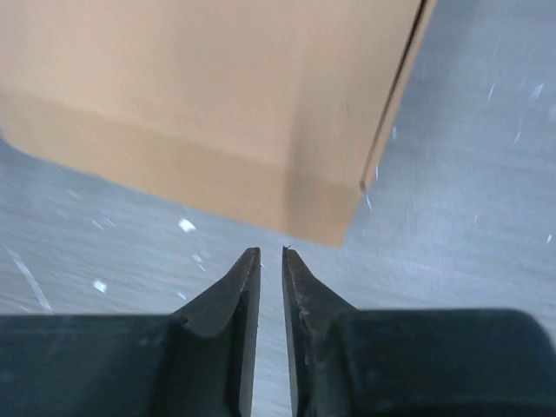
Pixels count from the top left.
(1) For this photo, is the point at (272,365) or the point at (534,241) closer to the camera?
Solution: the point at (534,241)
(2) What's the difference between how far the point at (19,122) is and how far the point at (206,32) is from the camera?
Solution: approximately 0.040 m
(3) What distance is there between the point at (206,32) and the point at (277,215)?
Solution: approximately 0.108 m
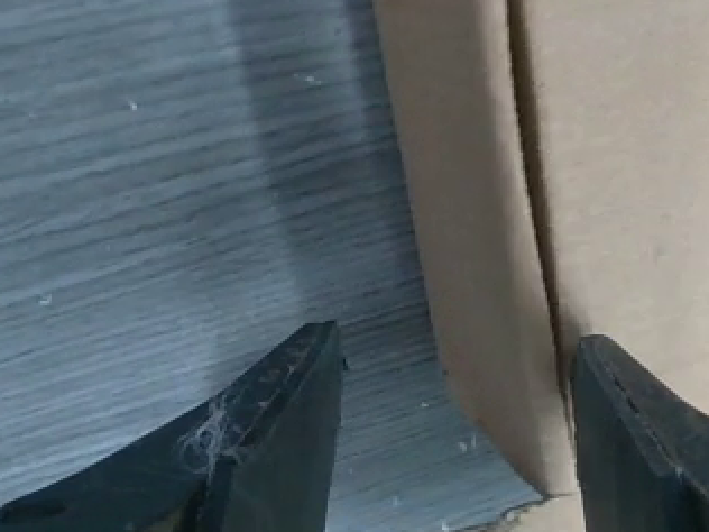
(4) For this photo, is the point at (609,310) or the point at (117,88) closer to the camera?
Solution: the point at (609,310)
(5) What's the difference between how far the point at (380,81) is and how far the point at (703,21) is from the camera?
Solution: approximately 0.053 m
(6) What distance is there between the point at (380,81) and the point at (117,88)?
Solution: approximately 0.053 m
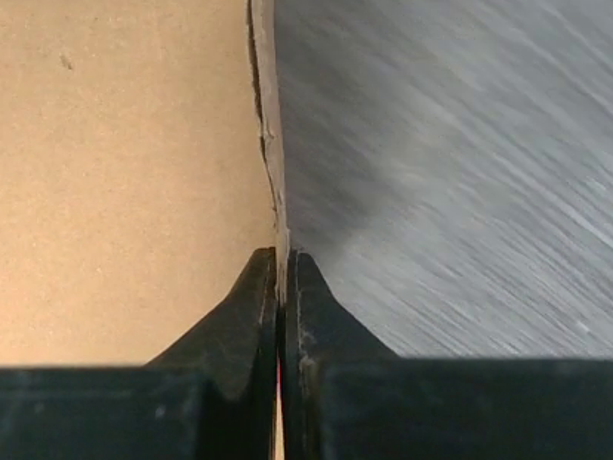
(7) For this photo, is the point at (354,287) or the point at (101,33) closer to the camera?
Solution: the point at (101,33)
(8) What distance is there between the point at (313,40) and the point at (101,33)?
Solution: approximately 0.053 m
